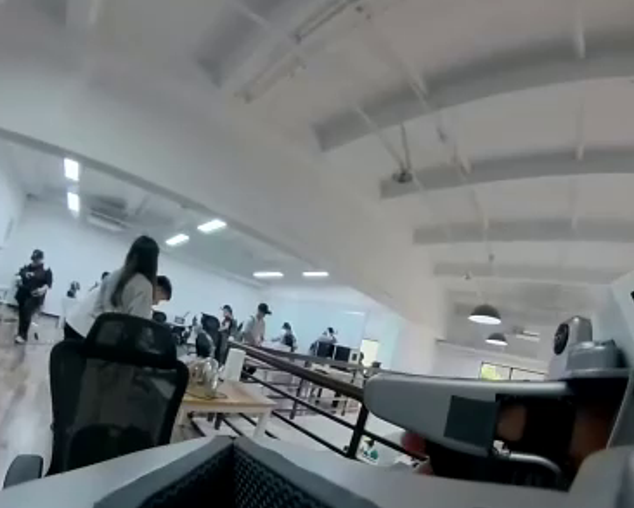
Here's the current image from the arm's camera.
camera range to pixel x=227, y=188 (feet)	7.8
pixel x=94, y=118 depth (from camera) (feet)	4.8
pixel x=175, y=403/pixel x=59, y=210 farther from lens	pixel x=59, y=210
pixel x=298, y=129 or pixel x=161, y=229 nearer camera	pixel x=298, y=129
measured depth of pixel x=90, y=307 (feet)	4.1
estimated 3D distance, pixel x=175, y=403 to pixel x=94, y=118 (feet)	6.9
straight-line distance pixel x=227, y=188 to pixel x=298, y=129 (feet)	4.4
